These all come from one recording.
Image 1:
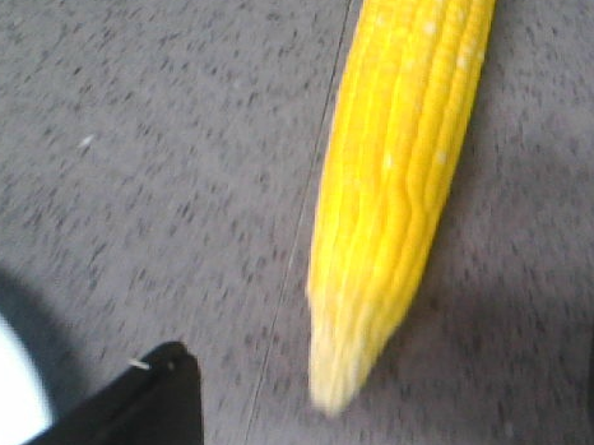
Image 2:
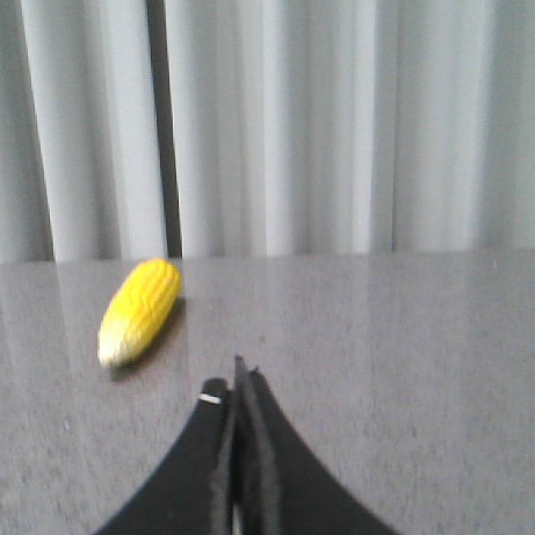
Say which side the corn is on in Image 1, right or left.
right
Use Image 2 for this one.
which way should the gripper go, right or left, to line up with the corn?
left
